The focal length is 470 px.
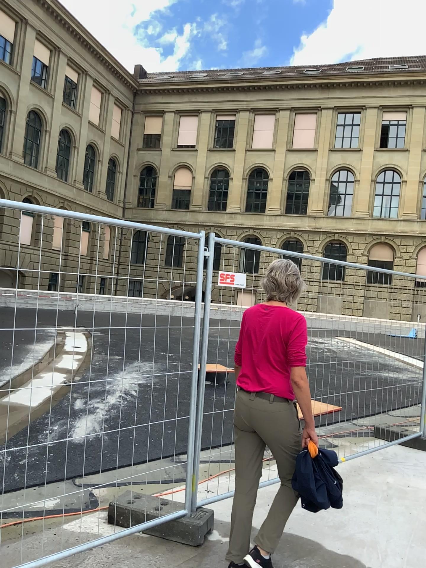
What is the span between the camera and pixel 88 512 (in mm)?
3242

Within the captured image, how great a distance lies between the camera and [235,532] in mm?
2572

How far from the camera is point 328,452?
2.58 metres

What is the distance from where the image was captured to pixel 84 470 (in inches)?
150

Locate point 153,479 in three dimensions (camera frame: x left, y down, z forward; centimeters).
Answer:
(50, 162, 389)

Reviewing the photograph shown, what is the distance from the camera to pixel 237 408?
104 inches

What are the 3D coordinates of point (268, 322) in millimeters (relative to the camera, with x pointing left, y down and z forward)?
(-297, 215, 2574)

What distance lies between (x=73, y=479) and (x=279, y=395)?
214 centimetres

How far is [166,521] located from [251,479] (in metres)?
0.71

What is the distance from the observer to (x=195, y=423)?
3.07m

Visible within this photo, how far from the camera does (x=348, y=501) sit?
3.78m

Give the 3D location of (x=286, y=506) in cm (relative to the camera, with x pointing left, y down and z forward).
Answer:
(-41, 125, 265)

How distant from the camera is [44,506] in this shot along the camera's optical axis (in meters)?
3.28

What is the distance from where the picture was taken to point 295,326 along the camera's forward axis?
254 centimetres
